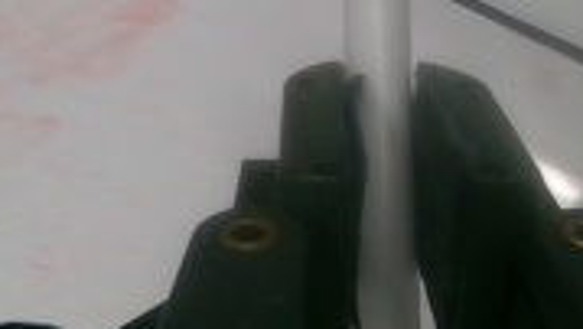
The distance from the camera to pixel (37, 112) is 202 mm.
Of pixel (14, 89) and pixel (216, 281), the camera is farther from pixel (14, 89).
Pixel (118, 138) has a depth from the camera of 190 mm.
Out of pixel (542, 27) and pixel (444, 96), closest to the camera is pixel (444, 96).
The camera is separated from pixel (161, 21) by 206 mm.
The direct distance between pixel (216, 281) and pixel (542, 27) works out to 133 mm.
